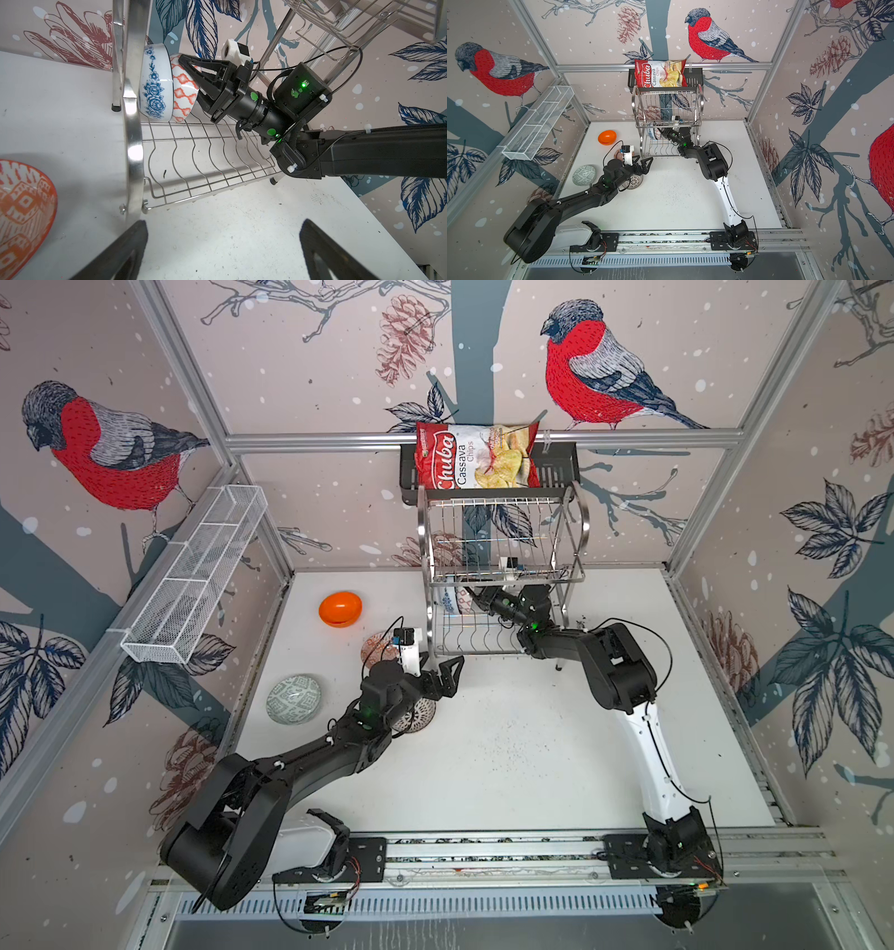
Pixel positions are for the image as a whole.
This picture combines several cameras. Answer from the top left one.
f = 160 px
how far should the hand go to the side and up or down to be in front of the blue-floral white bowl @ (155, 82)
Give it in cm. Just the number. Count right and down as positive.
Answer:
[-8.8, -5.3]
how far is the blue-floral white bowl @ (155, 82) in front of gripper along the direction its pointing
Give it in cm. Just the number.
Answer:
16.2
